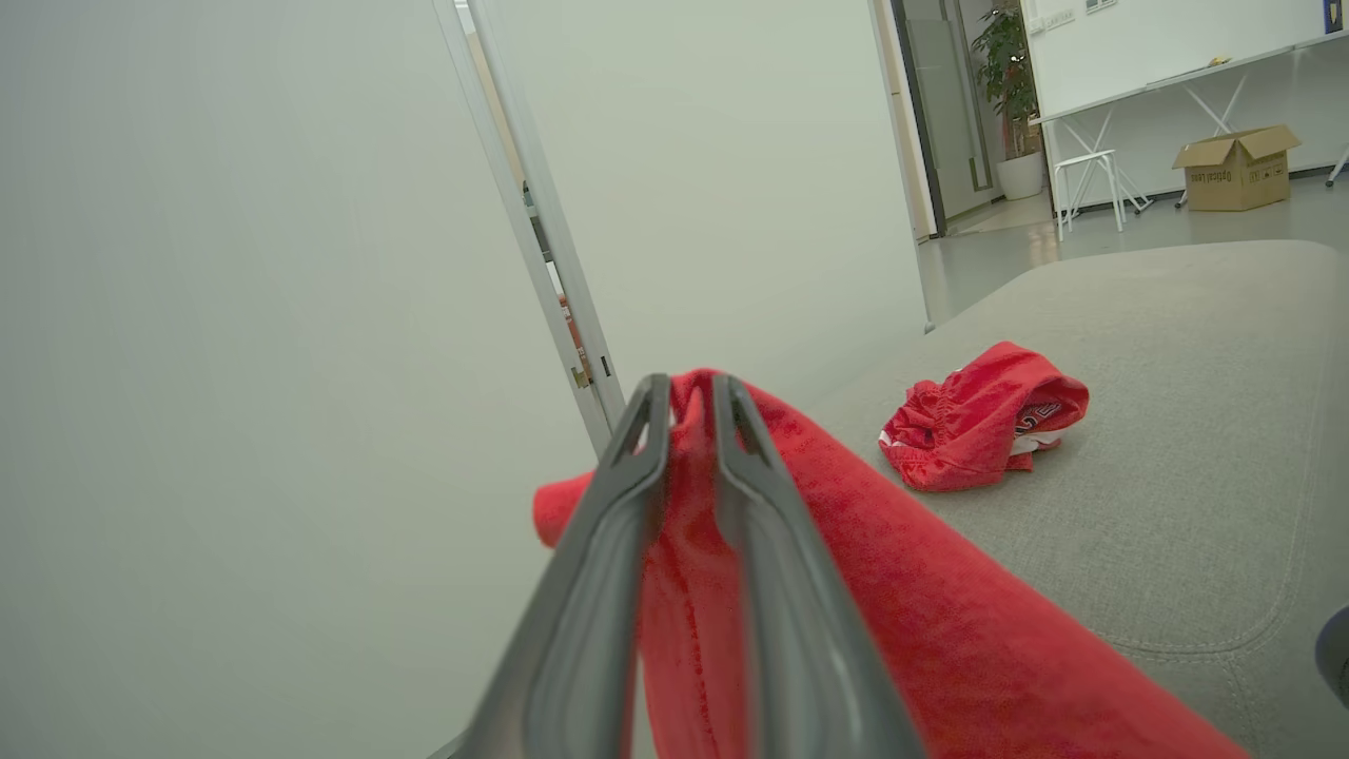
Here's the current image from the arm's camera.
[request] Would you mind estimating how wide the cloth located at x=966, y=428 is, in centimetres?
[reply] Roughly 10 centimetres.
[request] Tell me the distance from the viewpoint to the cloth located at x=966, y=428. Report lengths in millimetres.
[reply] 459 millimetres from the camera.
